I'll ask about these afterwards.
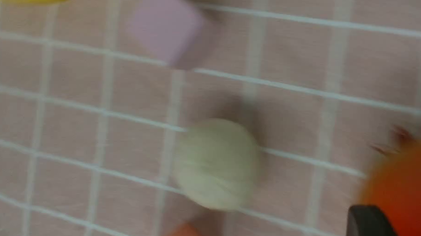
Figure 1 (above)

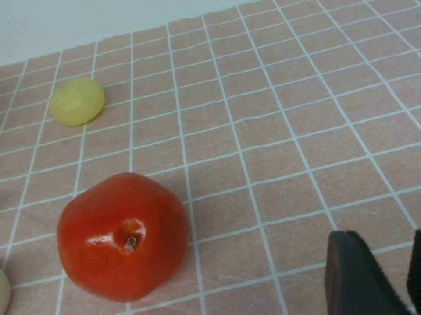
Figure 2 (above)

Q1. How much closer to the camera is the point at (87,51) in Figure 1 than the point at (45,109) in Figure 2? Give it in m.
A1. 0.143 meters.

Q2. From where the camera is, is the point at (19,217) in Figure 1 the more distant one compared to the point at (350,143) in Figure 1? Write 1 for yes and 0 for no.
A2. 1

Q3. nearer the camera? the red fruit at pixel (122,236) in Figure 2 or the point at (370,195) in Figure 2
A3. The red fruit at pixel (122,236) in Figure 2.

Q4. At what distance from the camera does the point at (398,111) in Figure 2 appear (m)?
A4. 0.332 meters.

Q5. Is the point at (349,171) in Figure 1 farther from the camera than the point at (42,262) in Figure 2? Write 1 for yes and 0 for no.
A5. 0

